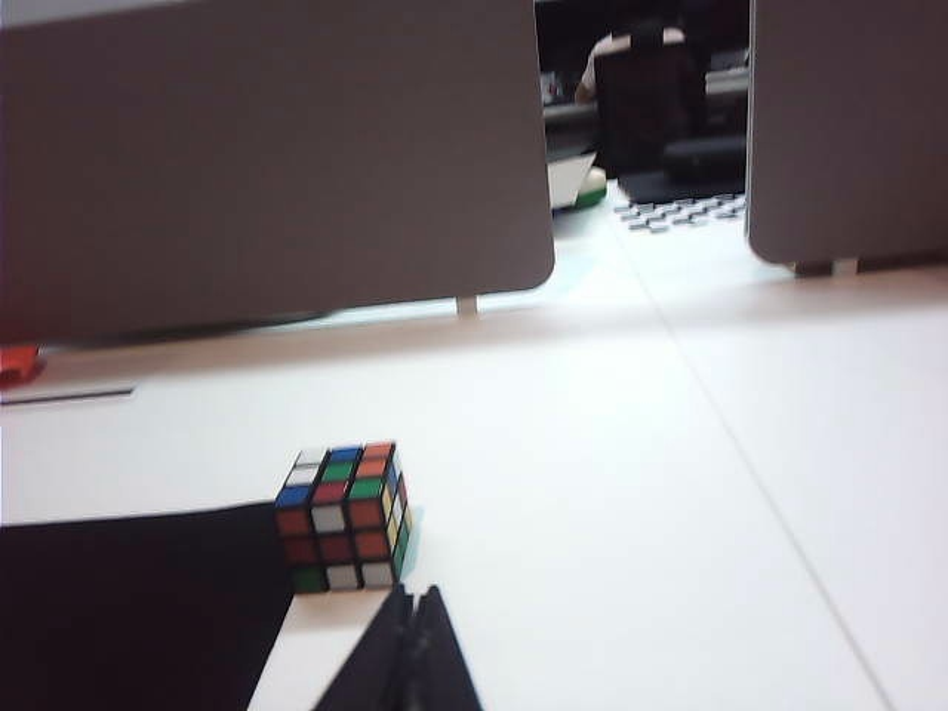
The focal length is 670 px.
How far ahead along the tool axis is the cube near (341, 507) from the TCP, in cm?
About 18.5cm, forward only.
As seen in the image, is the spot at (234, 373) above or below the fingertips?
In the image, the spot at (234, 373) is above the fingertips.
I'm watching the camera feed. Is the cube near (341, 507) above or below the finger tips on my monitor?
The cube near (341, 507) appears above the finger tips in the image.
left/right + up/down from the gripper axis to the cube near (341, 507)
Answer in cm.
Move 6.6cm left and 16.1cm down.
